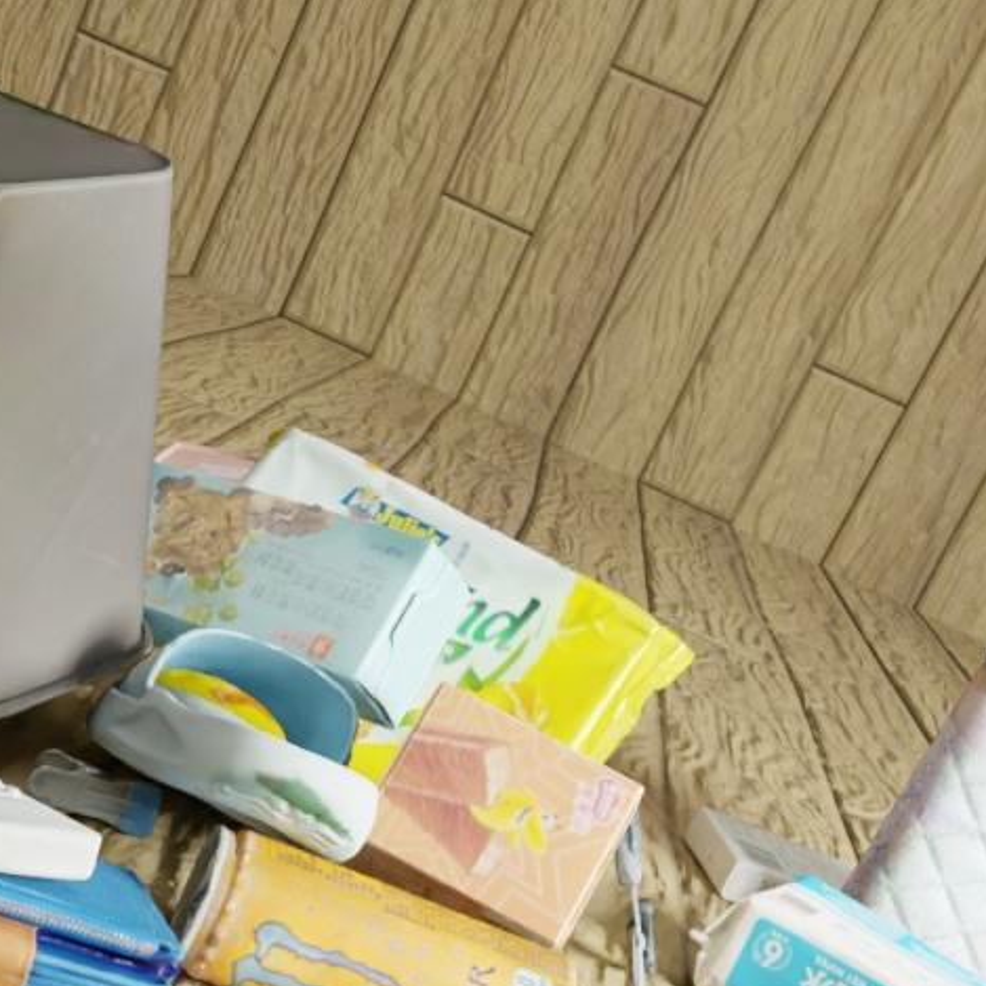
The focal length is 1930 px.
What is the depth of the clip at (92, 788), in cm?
80.6
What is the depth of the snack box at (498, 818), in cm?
80.4
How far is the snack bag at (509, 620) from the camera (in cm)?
95.1
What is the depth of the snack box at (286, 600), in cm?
88.8
